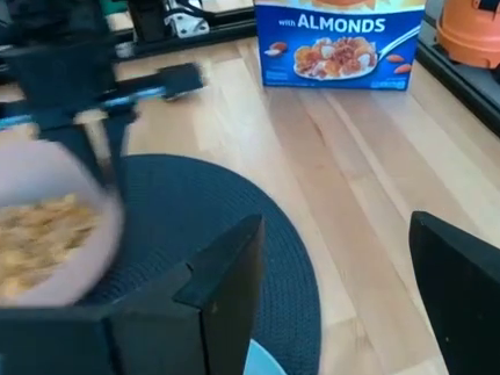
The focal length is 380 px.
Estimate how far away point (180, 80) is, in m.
0.29
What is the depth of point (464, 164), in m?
0.41
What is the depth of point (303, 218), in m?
0.37
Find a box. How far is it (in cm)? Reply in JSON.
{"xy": [338, 12], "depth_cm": 42.7}
